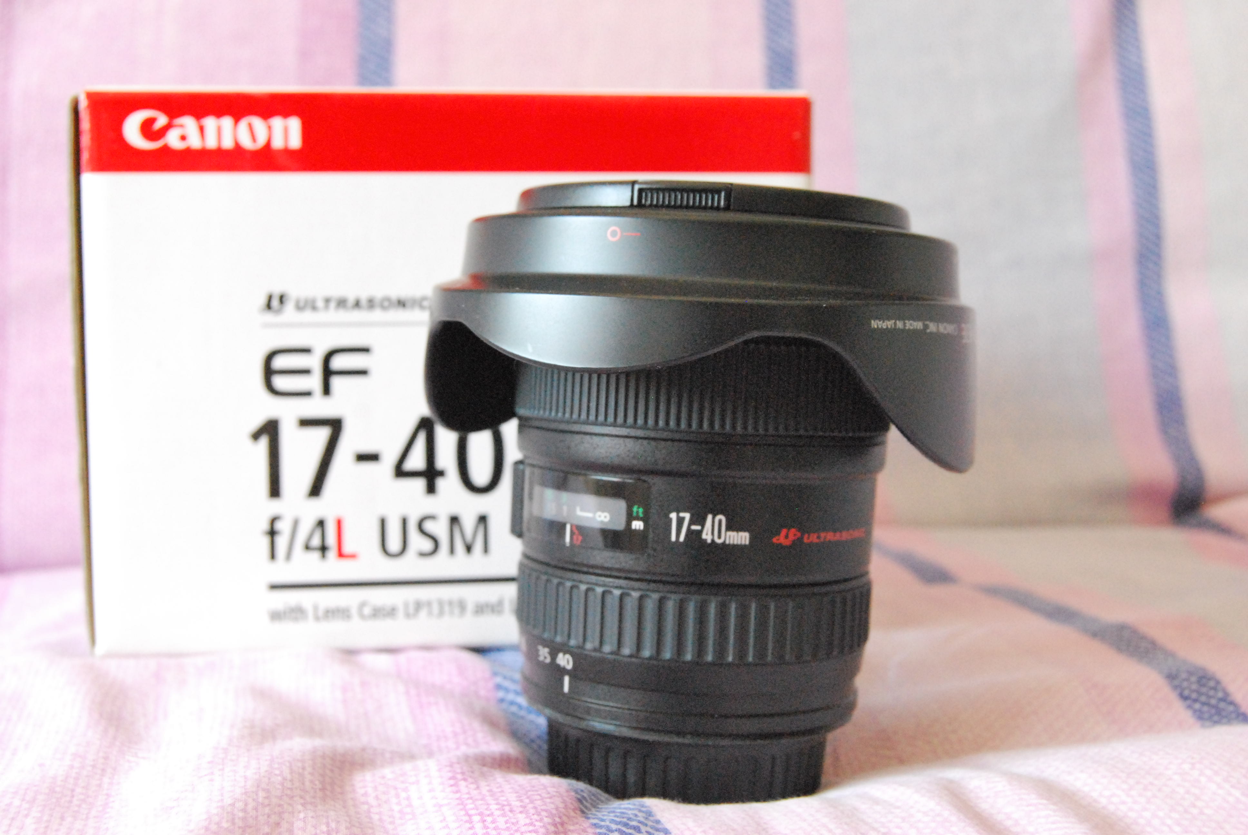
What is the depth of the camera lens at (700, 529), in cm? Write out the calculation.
Edge pixels: (700, 183), (700, 803)
True span ≈ 13.1 cm
Apparent span = 803 - 183 = 620 px
Focal length ≈ 1600 px
Depth = focal length × true span / apparent span = 1600 × 13.1 / 620 = 33.8 cm
